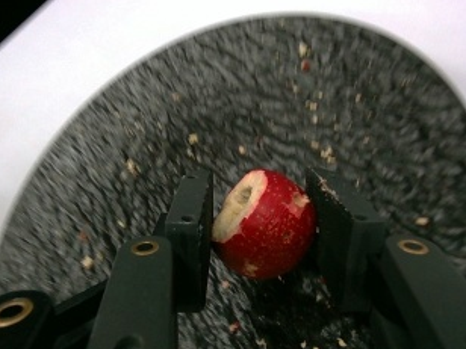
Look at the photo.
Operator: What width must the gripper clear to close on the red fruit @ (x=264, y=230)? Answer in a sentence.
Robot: It measures about 0.026 metres.
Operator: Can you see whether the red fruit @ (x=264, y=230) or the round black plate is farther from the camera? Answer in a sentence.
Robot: The round black plate is the farther one.
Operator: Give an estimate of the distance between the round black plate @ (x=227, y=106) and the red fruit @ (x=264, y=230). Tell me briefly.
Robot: Somewhere around 0.097 metres.
